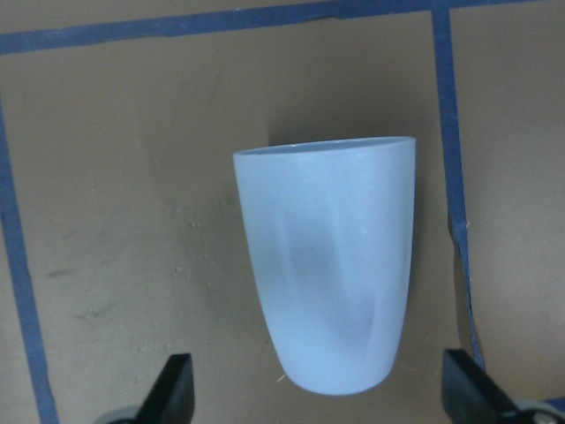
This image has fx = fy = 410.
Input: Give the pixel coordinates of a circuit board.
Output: The camera can't see the circuit board from here.
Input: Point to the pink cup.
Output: I can't see the pink cup here.
